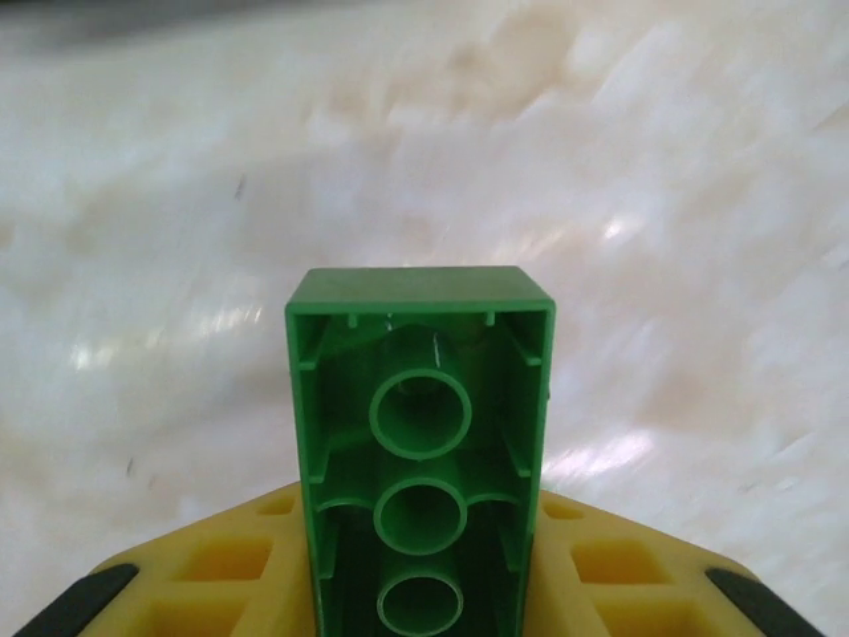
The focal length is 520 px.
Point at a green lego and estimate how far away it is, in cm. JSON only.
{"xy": [419, 364], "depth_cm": 6.6}
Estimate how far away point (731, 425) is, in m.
0.175
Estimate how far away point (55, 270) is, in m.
0.130
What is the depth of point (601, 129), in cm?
15.6
